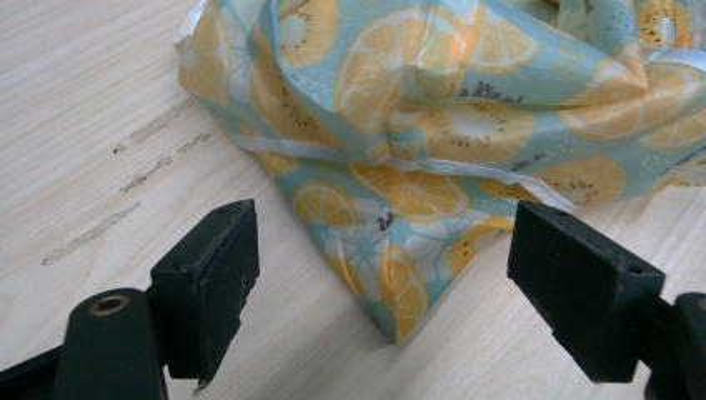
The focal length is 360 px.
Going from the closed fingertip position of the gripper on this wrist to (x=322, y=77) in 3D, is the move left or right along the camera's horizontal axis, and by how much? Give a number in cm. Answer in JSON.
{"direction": "left", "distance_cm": 2.0}

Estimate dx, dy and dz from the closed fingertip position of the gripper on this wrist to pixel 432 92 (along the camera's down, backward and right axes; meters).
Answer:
(-0.042, -0.002, 0.016)

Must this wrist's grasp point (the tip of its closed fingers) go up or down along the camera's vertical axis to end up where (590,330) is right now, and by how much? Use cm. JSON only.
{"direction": "down", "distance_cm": 1.9}

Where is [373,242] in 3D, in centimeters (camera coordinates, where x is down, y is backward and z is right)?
(1.6, -14.2, 0.8)

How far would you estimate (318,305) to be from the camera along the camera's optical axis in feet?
0.52

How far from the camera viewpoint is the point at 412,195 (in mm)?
151

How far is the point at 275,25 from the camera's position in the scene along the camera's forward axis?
120mm

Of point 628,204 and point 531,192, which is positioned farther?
point 628,204

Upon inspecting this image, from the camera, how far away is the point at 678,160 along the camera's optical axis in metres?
0.14

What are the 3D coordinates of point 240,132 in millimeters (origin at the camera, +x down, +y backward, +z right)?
(-32, -168, -52)

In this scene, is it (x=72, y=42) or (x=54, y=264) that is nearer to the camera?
(x=54, y=264)

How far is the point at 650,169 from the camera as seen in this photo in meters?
0.14

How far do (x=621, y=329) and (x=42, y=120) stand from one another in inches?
10.21

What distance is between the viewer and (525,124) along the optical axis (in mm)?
128

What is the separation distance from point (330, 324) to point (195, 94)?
12.0 centimetres

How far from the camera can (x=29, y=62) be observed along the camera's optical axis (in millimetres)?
209

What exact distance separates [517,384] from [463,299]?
1.52 inches

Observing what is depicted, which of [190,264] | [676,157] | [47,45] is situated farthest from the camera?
[47,45]

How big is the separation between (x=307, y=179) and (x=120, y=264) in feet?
0.31

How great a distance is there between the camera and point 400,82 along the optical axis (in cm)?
11.3

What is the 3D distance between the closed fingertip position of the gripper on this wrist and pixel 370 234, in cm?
3.1

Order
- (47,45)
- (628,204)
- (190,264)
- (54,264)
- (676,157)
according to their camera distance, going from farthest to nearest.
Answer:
(47,45) > (628,204) > (54,264) > (676,157) > (190,264)

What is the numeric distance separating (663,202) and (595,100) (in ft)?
0.34

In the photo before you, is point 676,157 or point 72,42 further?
point 72,42

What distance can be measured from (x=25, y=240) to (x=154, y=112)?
8.5 centimetres

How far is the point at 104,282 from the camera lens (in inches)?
6.22

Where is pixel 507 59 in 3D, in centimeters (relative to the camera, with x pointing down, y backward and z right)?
(-4.5, -11.4, 4.9)
